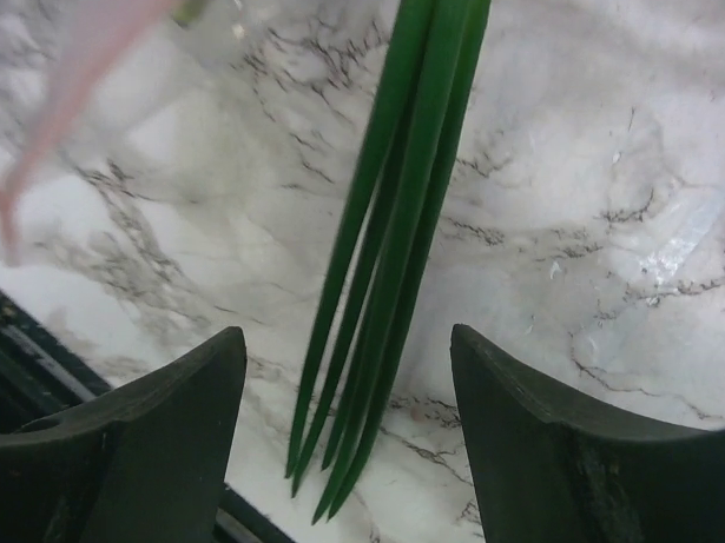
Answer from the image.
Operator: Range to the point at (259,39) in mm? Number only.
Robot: 208
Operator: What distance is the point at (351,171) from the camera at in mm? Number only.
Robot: 199
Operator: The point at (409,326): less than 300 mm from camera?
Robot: Yes
